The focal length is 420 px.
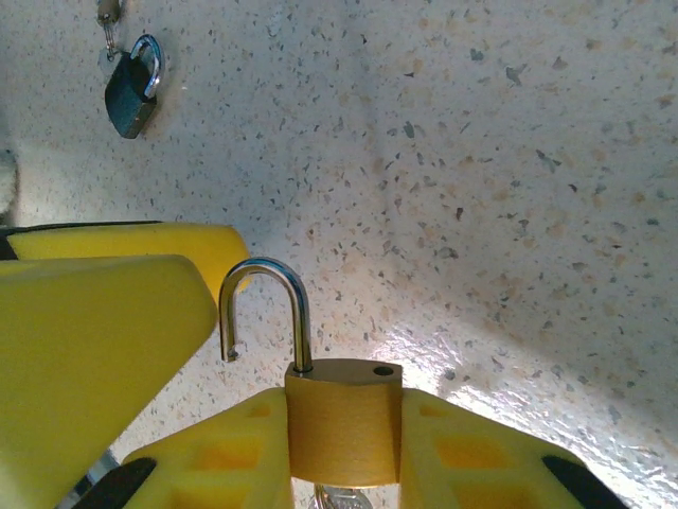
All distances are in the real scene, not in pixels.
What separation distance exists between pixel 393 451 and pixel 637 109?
3.53 inches

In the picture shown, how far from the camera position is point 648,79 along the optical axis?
88mm

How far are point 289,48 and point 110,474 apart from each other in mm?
141

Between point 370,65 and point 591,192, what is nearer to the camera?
point 591,192

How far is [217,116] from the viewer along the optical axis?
18.0 centimetres

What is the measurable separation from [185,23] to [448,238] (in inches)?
6.22

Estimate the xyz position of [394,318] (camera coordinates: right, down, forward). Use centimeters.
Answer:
(1.8, 1.9, 13.5)

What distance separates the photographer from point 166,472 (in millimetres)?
61

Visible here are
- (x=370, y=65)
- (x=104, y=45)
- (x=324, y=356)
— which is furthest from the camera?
(x=104, y=45)

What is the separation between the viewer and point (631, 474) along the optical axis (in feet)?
0.322

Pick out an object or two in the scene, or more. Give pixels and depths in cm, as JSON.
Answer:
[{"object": "brass padlock", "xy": [341, 408], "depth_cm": 7.9}, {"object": "small dark teal padlock", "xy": [131, 93], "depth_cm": 20.0}]

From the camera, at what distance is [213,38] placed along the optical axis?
0.176 metres

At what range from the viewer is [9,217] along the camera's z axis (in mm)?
381

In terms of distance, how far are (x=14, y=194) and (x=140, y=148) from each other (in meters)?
0.225

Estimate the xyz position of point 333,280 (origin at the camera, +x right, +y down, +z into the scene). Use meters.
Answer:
(-0.003, 0.008, 0.149)

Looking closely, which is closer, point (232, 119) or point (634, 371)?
point (634, 371)

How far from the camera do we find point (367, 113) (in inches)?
5.24

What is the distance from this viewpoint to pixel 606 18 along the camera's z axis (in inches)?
3.62
